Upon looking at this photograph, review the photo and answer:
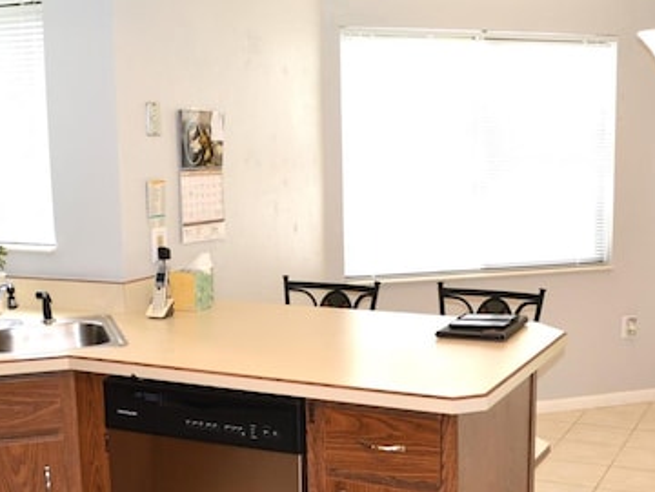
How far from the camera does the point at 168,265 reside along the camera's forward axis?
3.57 meters

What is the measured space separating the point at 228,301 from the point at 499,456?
1.47 m

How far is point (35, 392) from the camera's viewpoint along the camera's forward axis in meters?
2.78

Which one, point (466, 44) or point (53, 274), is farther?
point (466, 44)

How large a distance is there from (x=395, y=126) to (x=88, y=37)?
1909 millimetres

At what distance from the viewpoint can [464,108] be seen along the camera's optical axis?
5.02 metres

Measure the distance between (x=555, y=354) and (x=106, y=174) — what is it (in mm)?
1650

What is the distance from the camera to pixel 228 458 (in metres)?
2.61

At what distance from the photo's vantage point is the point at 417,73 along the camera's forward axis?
4936 millimetres

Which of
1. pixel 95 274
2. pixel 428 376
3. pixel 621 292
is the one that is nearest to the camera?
pixel 428 376

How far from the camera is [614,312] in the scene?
17.7 feet

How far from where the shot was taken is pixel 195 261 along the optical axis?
3.56m

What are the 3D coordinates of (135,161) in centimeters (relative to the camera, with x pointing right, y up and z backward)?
(-68, 30, -348)

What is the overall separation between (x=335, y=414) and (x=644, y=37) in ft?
6.84

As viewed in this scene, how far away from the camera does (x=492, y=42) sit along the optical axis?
198 inches

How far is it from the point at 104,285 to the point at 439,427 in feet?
5.26

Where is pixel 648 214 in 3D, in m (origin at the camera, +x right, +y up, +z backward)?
(1.76, 0.17, -5.38)

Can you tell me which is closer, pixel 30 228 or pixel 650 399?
pixel 30 228

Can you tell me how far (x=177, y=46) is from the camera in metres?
3.66

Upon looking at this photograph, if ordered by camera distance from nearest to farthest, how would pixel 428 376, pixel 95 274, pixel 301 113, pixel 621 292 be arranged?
1. pixel 428 376
2. pixel 95 274
3. pixel 301 113
4. pixel 621 292

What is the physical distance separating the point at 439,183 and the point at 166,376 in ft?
8.77

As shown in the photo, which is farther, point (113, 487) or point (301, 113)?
point (301, 113)

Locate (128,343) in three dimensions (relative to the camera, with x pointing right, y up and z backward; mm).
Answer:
(-603, -295, -2943)
